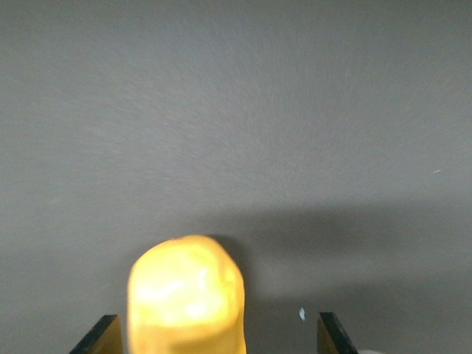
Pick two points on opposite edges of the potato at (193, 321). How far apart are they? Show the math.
Physical size ≈ 5.9 cm
Opposite edges: (127, 324), (243, 320)
Apparent size = √((243 - 127)² + (324 - 320)²) = 116 px
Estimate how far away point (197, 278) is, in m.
0.160
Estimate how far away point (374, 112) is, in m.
0.201
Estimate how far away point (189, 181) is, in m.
0.204
